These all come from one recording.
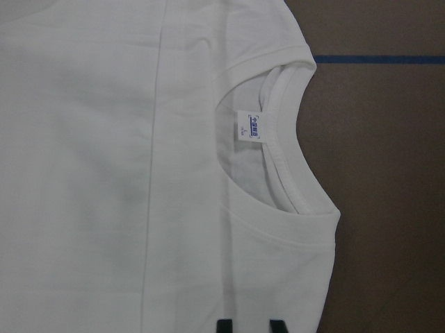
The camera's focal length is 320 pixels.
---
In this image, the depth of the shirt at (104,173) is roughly 26.4 cm.
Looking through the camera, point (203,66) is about 31.1 cm away.
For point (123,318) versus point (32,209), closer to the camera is point (123,318).
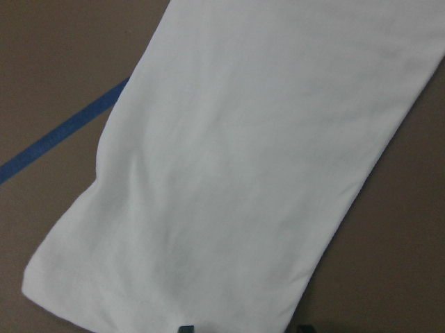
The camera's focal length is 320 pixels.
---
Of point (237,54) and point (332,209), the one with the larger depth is point (237,54).
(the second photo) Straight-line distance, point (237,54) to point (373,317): 15.7 cm.
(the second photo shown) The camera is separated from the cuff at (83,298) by 16.1 cm.
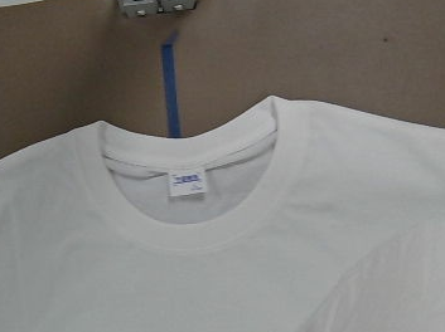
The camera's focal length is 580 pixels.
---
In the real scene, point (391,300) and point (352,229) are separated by 6.2 cm, point to point.
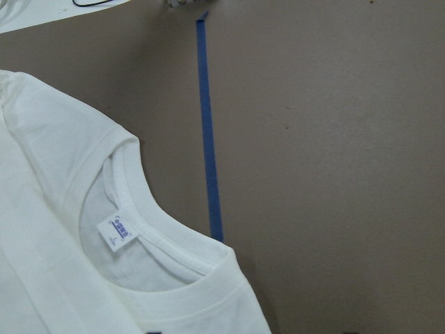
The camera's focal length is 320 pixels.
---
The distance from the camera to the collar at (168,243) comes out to 26.5 cm.
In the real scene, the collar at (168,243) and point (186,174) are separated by 6.3 cm, point to point.
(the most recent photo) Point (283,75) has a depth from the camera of 31.9 cm.
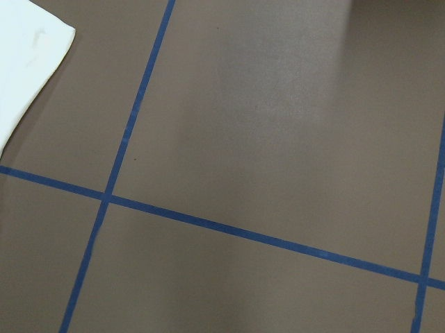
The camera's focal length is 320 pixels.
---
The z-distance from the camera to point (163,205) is 40.6 cm.
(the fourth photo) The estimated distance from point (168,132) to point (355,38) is 21.1 cm.
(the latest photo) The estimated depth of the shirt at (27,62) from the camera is 44.7 cm.
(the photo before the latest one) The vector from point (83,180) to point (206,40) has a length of 19.8 cm.
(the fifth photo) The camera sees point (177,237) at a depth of 39.9 cm.
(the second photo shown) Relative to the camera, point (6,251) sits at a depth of 17.1 cm.
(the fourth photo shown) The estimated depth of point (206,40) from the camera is 35.8 cm.
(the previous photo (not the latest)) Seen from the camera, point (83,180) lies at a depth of 30.6 cm.
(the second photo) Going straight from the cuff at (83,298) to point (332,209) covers 13.2 cm.
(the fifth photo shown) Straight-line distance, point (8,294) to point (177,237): 21.9 cm.
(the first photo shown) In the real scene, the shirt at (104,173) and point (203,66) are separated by 13.7 cm, point to point.
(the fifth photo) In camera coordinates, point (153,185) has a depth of 41.1 cm.
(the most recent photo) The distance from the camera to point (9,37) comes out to 45.7 cm.
